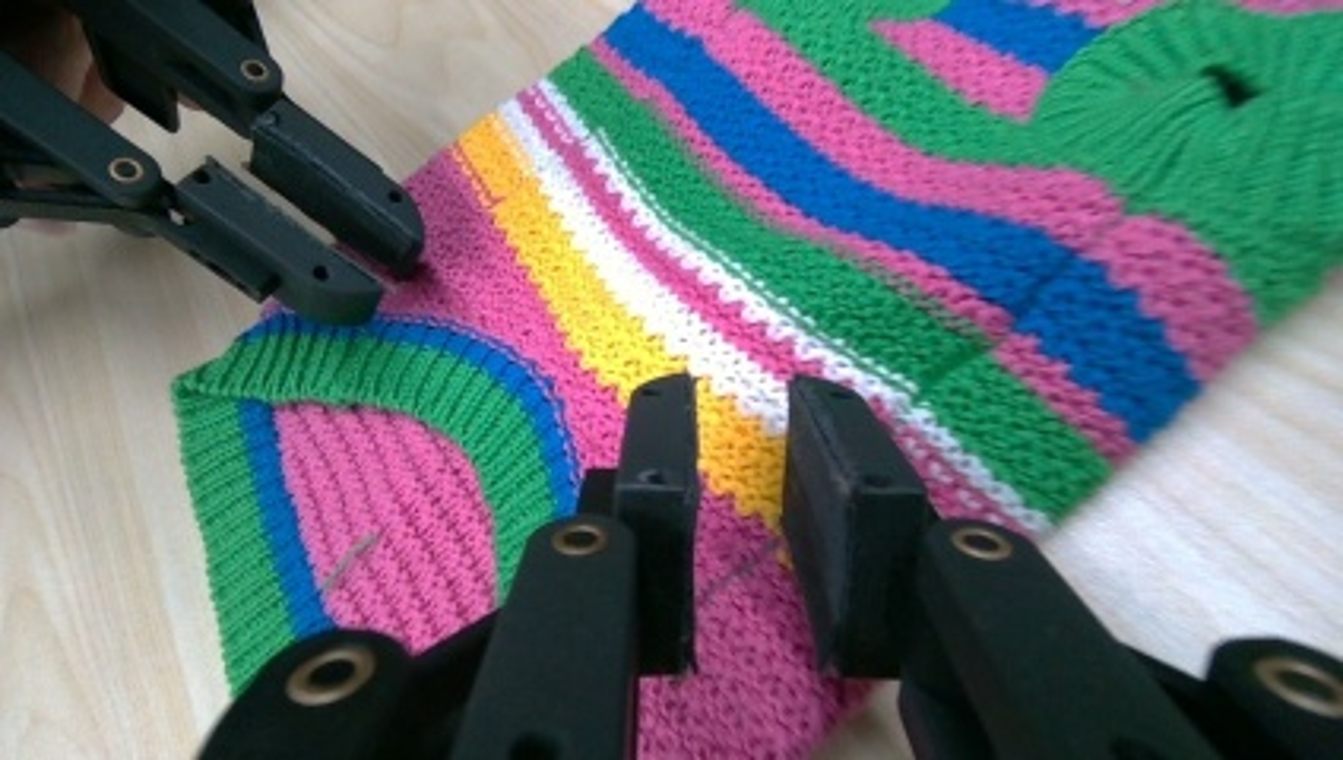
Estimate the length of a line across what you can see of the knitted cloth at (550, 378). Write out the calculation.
True size ≈ 21.4 cm
Edge pixels: (182, 378), (1208, 378)
Size in the image = 1208 − 182 = 1026 px
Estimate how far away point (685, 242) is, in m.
0.14
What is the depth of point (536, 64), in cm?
20.5
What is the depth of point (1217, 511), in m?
0.10
